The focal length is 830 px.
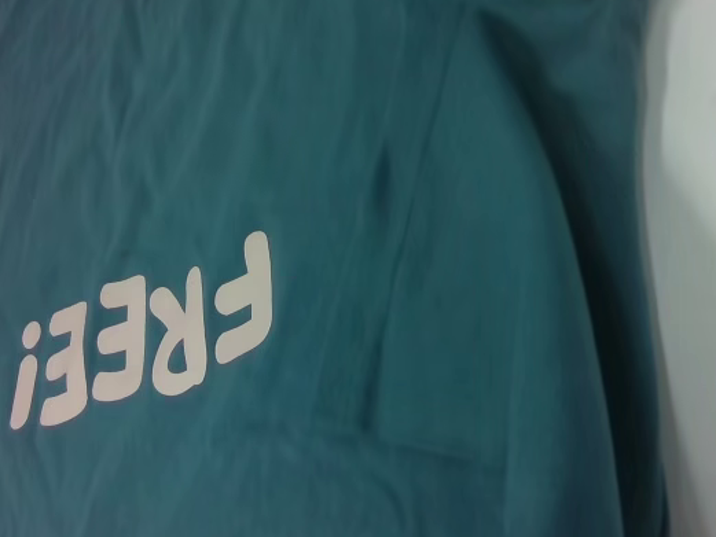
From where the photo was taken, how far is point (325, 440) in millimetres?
277

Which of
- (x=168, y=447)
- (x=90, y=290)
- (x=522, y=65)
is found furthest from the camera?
(x=90, y=290)

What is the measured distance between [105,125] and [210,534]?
218 mm

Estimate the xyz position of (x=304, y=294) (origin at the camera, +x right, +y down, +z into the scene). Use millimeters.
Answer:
(-19, 9, 301)

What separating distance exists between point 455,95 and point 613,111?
5.8 cm

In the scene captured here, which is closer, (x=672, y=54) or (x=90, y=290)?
(x=672, y=54)

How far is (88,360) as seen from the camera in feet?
1.252

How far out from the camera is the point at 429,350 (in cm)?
26.1

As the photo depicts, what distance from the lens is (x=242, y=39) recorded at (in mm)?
367

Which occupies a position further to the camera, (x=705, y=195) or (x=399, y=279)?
(x=399, y=279)

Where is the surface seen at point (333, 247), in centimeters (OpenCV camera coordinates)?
(-0.9, -0.7, 29.7)

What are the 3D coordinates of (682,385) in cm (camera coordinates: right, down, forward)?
(8.5, 3.1, 21.6)

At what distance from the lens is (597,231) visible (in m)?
0.235

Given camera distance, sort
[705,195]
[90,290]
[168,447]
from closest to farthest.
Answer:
[705,195], [168,447], [90,290]

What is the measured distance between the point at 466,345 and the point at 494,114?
0.244 ft

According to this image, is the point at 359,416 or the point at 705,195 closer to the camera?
the point at 705,195

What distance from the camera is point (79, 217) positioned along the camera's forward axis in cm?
41.6

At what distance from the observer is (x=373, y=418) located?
0.879 feet

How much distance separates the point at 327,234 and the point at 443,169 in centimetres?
5.2

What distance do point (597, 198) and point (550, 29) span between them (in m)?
0.060

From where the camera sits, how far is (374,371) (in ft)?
0.892

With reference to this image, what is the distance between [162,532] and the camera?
0.319 meters

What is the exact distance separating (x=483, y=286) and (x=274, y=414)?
91 mm
